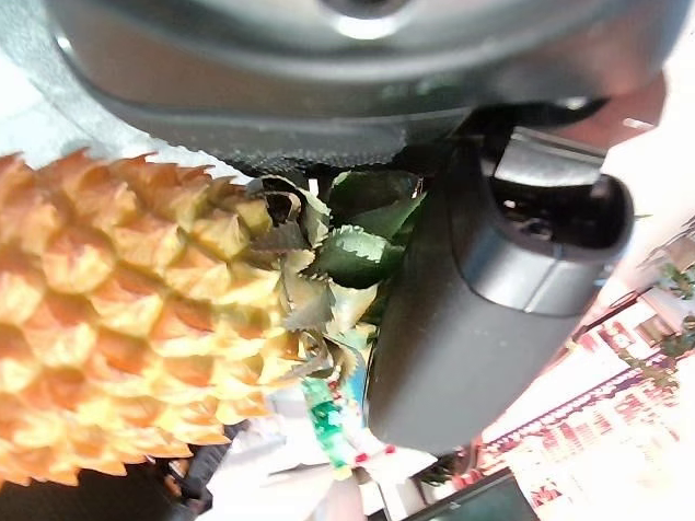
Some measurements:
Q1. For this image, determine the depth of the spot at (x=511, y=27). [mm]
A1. 38 millimeters

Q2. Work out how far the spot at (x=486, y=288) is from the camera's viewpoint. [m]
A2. 0.051 meters

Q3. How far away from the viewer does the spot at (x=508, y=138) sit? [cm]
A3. 5.1 centimeters

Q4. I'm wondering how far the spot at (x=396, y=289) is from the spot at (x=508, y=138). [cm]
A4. 4.0 centimeters

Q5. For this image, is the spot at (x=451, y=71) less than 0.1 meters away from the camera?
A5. yes

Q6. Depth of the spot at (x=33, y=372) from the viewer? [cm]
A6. 9.1 centimeters

